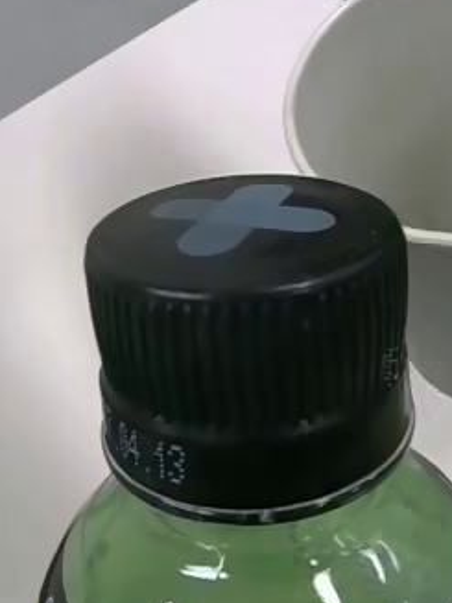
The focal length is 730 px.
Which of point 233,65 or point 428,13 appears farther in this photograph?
point 233,65

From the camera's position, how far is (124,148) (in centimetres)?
78.6

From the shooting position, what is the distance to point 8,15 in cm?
166.6

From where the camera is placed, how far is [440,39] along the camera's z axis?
1.454ft

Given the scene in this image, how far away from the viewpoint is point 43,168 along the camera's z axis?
2.677ft

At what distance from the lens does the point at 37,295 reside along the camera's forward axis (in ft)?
2.341

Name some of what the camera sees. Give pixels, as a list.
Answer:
- black cap [246,308]

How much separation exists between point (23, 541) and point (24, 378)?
152 millimetres

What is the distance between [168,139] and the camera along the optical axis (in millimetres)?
769

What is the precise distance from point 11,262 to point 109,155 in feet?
0.497

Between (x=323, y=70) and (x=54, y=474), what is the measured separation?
378mm

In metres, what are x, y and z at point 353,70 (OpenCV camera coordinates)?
(0.074, -0.133, 0.429)

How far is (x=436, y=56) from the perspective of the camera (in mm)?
450

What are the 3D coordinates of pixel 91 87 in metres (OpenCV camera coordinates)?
(-0.152, -0.242, 0.865)

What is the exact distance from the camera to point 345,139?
1.447 feet

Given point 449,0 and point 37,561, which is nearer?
point 449,0

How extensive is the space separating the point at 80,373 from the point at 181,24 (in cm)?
44.8
